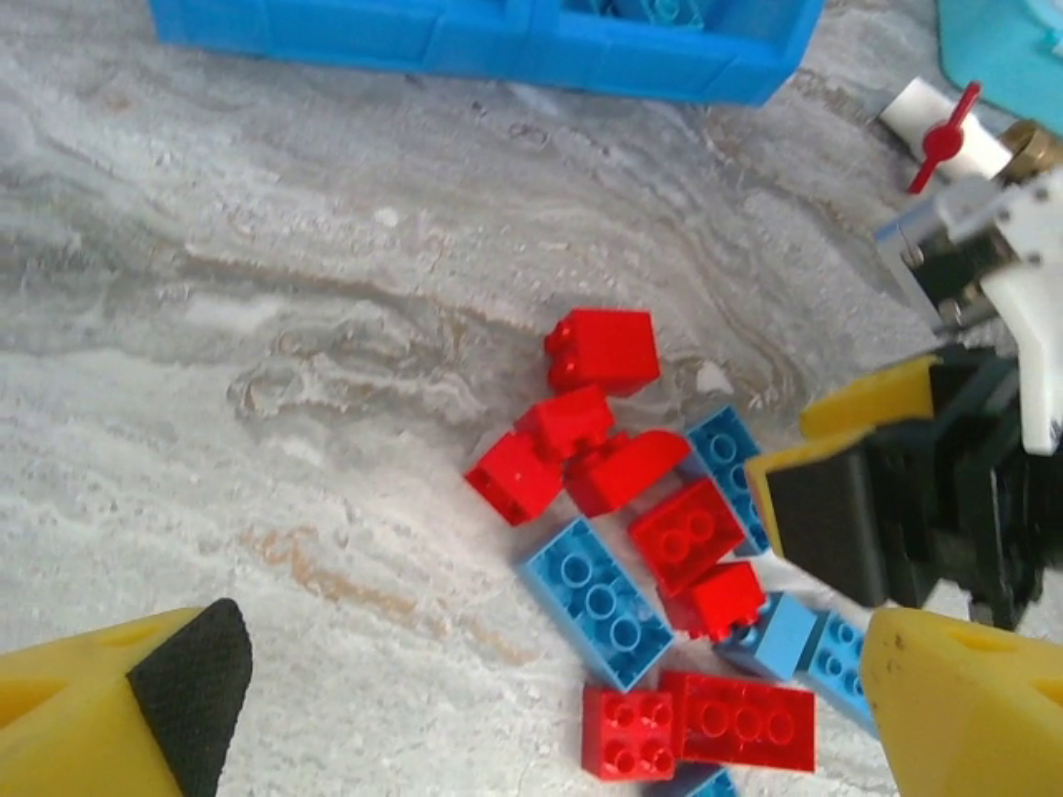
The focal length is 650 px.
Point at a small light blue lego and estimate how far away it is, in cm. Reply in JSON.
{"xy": [582, 585], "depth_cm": 25.9}
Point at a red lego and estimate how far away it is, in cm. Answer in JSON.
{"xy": [628, 729], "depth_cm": 25.2}
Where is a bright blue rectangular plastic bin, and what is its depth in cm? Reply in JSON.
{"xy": [685, 50], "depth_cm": 32.2}
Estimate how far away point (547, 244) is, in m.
0.327
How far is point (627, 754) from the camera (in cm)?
24.8
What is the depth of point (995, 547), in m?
0.178
